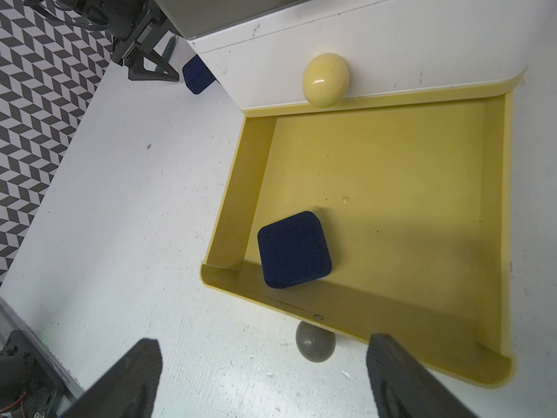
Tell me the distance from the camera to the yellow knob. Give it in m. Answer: That's 0.151 metres.
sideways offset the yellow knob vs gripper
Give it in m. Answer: For the yellow knob: 0.041 metres to the right.
